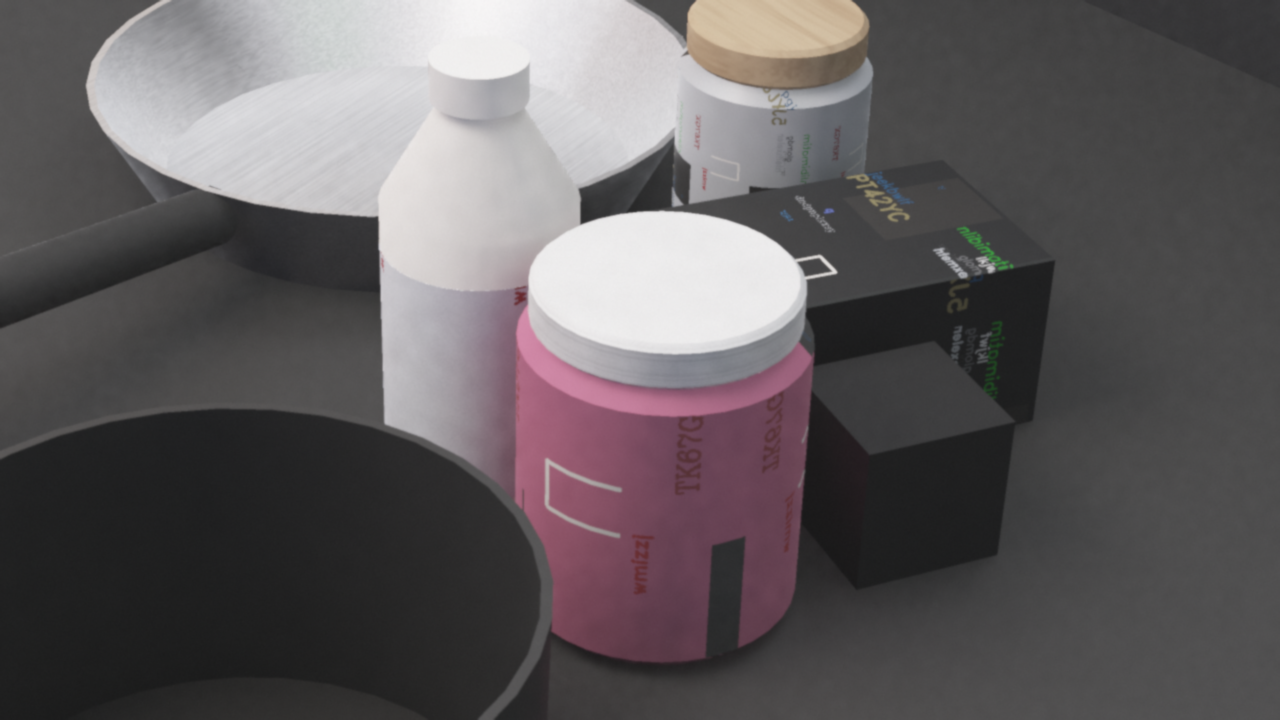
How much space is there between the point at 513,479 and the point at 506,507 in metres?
0.14

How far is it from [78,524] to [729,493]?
0.18m

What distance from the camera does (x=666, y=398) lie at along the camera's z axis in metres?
0.66

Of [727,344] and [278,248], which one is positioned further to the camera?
[278,248]

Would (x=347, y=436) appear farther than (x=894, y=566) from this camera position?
No

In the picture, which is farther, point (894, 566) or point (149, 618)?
point (894, 566)

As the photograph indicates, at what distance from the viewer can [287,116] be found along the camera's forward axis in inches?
39.68

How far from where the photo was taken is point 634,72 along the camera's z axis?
1005mm

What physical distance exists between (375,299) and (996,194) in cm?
26.0

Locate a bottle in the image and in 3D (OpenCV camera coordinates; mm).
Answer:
(467,252), at (-51, -32, 712)

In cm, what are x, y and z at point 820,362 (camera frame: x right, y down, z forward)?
(5.8, 0.1, 78.2)

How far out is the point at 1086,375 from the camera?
0.86 metres

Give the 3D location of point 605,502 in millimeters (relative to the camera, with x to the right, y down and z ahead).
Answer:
(-10, 40, 681)

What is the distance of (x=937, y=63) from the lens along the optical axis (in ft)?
3.55

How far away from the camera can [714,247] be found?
703mm

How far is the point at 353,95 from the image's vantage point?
3.369 feet

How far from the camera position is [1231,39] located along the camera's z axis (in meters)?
1.08

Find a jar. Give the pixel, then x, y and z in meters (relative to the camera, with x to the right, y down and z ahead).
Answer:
[664,432], at (0.007, 0.020, 0.665)

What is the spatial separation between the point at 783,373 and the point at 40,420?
0.28 m
